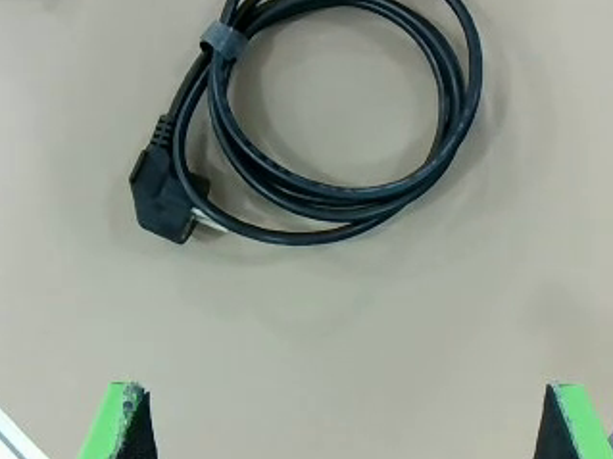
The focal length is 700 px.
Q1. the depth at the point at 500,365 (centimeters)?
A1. Its depth is about 32.7 cm.

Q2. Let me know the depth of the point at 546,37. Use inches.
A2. 13.3 in or so.

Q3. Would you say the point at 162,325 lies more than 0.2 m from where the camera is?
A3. yes

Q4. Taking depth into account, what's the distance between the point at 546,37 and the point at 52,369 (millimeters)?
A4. Close to 329 mm.

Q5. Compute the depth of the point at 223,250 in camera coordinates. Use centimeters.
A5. The point at 223,250 sits about 36.2 cm away.

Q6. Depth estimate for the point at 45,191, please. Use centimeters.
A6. Looks like 38.8 cm.

